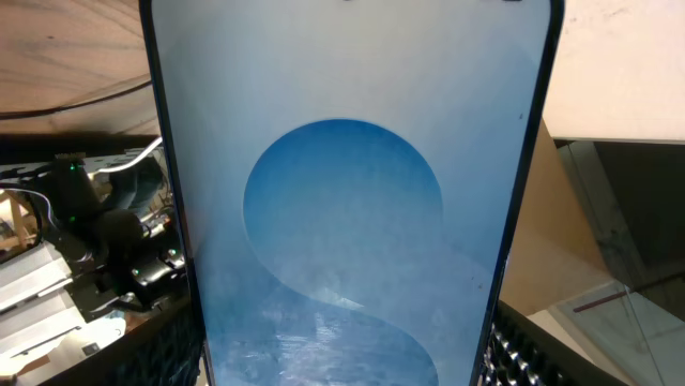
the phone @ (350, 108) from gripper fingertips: 0.057 metres
